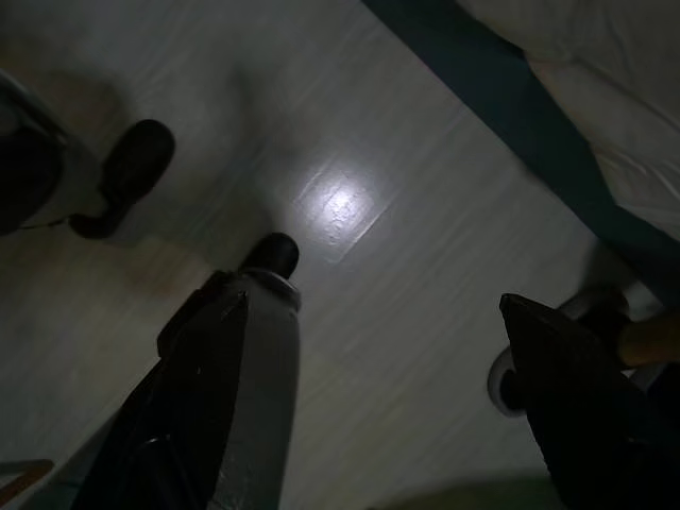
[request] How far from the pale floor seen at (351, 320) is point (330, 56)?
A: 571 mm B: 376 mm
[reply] B
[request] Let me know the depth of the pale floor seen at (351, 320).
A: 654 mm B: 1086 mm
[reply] A
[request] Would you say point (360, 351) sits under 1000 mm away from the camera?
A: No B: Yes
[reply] B
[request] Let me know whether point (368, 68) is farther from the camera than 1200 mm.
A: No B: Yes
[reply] A
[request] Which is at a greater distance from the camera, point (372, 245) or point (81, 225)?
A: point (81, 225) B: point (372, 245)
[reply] B
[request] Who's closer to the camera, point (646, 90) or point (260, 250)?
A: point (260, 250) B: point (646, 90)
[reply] B
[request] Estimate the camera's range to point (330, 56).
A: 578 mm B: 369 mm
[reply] A
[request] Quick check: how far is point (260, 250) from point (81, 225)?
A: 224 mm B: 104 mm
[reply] A
